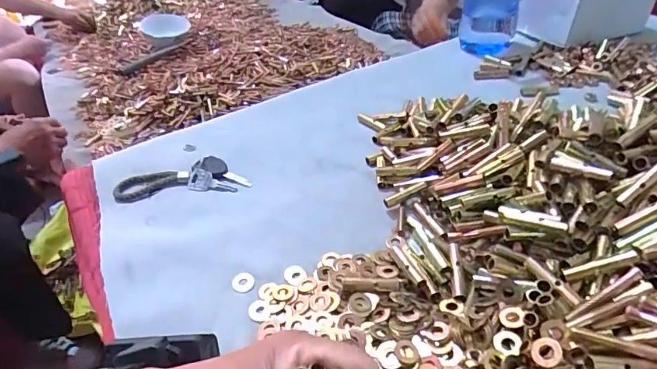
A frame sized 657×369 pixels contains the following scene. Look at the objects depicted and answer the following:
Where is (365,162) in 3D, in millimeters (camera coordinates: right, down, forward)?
(39, -24, 465)

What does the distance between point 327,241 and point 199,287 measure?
4.49 inches

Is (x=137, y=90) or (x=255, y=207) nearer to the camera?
(x=255, y=207)

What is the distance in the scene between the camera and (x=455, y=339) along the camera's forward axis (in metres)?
0.283

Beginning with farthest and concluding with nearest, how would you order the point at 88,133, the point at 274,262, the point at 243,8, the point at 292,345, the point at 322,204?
the point at 243,8, the point at 88,133, the point at 322,204, the point at 274,262, the point at 292,345

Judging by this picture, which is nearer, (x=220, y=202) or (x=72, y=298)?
(x=220, y=202)

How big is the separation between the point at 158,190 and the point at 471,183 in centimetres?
30.5

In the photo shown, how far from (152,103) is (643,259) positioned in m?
0.980

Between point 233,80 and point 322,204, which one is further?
point 233,80

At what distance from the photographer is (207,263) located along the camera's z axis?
0.369m

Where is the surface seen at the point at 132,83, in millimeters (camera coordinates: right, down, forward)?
(-510, -262, 1110)

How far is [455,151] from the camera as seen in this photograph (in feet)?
1.359

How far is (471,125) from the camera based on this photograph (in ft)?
1.379

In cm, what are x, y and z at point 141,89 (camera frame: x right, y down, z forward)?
(-46.6, -23.6, 106.4)

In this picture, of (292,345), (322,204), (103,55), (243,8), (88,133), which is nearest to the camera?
(292,345)

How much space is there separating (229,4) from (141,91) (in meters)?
0.735

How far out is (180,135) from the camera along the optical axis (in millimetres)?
532

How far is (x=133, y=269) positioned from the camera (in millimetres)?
359

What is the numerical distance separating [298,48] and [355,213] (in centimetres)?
92.0

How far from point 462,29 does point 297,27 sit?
0.686m

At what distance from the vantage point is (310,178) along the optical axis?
448 millimetres

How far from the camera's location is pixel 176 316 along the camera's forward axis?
325 mm

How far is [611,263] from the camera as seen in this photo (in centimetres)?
28.8
